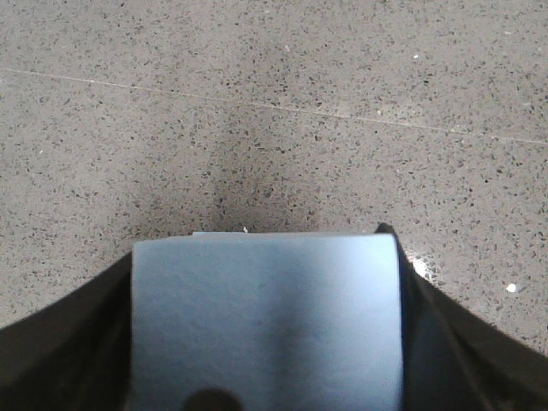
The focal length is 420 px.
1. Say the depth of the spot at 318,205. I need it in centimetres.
25 cm.
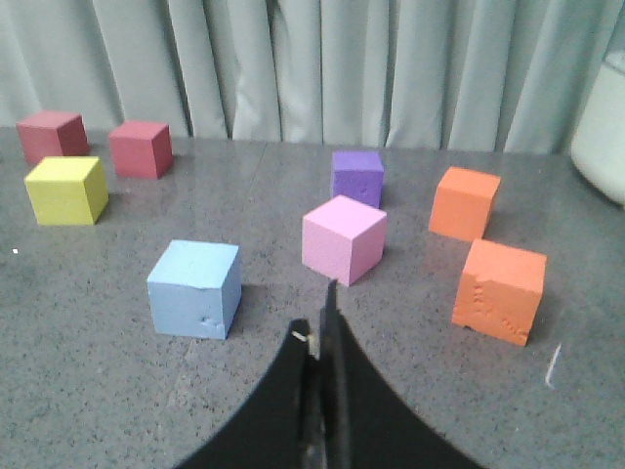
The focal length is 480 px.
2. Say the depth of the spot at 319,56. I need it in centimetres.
72 cm.
